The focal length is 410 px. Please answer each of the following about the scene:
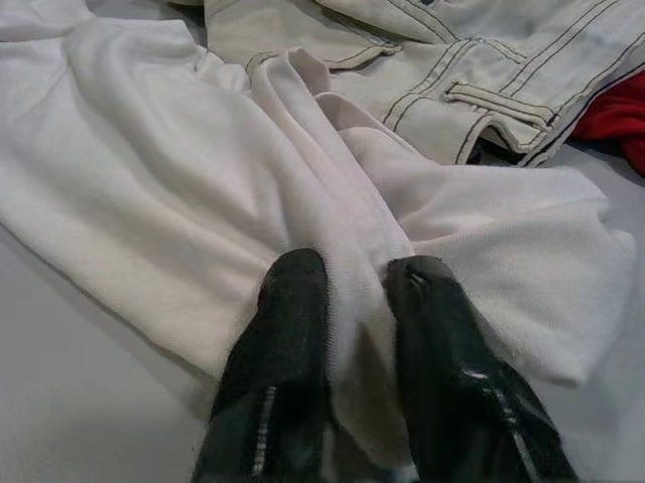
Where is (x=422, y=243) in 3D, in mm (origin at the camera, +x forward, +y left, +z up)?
(111, -26, 0)

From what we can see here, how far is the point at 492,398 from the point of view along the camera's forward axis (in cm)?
6.0

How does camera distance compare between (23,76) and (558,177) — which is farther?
(23,76)

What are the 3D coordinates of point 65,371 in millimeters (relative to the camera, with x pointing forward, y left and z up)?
(114, 73, -36)

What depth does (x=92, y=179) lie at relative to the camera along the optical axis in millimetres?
148

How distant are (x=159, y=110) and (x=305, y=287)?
0.118 m

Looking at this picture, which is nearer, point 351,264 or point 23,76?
point 351,264

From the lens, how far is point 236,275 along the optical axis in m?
0.115

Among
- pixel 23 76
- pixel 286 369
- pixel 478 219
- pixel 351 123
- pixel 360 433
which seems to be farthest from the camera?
pixel 23 76

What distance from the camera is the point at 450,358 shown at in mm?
64

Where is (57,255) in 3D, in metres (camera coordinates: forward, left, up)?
(0.140, 0.092, -0.004)

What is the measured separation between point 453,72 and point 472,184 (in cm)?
12.6

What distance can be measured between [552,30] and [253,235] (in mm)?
216

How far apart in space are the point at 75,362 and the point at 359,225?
0.289ft

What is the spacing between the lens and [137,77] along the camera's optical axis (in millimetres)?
180

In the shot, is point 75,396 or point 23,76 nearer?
point 75,396

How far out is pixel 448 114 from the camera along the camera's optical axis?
0.482 ft

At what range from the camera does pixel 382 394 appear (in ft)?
0.283

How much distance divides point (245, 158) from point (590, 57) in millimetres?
191

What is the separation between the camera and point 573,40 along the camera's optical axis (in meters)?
0.220

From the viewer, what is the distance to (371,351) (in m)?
0.088

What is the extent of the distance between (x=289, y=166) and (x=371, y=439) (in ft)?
0.244

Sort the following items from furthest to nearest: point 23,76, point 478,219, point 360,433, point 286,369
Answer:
point 23,76, point 478,219, point 360,433, point 286,369
